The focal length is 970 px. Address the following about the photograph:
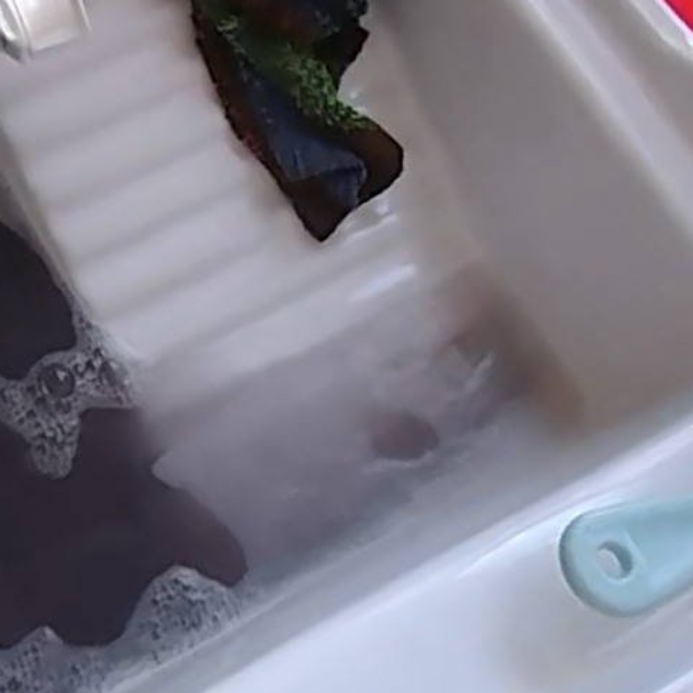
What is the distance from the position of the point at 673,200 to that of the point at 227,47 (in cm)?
20.4

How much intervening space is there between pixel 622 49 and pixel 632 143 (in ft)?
0.13

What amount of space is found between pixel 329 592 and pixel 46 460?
138 millimetres

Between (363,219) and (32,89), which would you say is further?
(363,219)

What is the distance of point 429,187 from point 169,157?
0.13 metres

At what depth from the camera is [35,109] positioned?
1.457 ft

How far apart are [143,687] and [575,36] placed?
0.33 m

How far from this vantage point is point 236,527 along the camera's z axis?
1.465 feet

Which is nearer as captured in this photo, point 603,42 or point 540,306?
point 603,42

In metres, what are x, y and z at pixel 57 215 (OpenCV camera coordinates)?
(-0.139, -0.063, 0.450)

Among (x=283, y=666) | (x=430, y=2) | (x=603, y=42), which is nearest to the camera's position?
(x=283, y=666)

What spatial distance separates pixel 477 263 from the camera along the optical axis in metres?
0.50

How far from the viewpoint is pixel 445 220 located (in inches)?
19.62

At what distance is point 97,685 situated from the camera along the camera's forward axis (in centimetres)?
41.6

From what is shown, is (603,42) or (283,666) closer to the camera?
(283,666)

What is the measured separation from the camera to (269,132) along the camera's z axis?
1.475 feet

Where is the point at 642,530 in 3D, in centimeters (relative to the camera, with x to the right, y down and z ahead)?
(8.8, 5.4, 32.1)

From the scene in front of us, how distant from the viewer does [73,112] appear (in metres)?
0.45

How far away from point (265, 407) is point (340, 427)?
0.04 metres

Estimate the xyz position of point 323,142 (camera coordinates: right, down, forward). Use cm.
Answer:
(-1.0, -9.6, 45.0)

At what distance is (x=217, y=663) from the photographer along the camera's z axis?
0.43 metres

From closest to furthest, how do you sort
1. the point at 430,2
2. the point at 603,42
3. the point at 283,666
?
the point at 283,666, the point at 603,42, the point at 430,2

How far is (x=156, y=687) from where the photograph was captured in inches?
16.63
